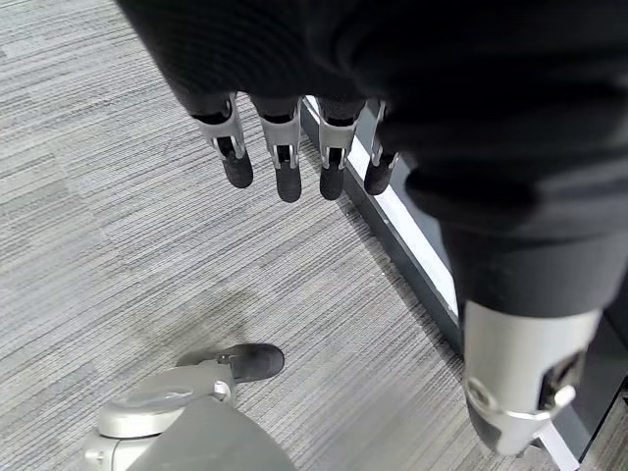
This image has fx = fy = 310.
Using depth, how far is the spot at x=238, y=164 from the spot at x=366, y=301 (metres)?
0.492 metres
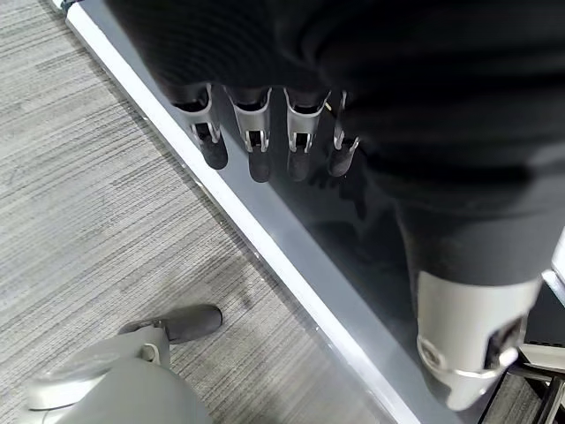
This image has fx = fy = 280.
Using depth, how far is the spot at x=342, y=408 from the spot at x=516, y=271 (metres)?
0.606 metres
